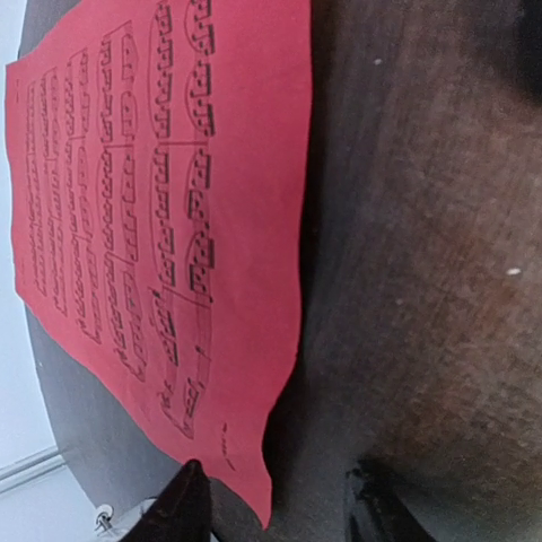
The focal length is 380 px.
**Question:** How far away along the pointing direction is the red sheet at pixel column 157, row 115 from the gripper fingertips? In m, please.
**Answer:** For the fingertips to be even with the red sheet, the arm must advance 0.064 m.

**Question:** Based on the hand-eye camera, up or down to aim at the red sheet?
**Answer:** For the jaws to point directly at the red sheet, the camera frame direction is up.

**Question:** Compute the lateral displacement of the red sheet from the center of the fingertips. In m, please.
**Answer:** The side-to-side move that centers the gripper on the red sheet is 0.041 m to the left.

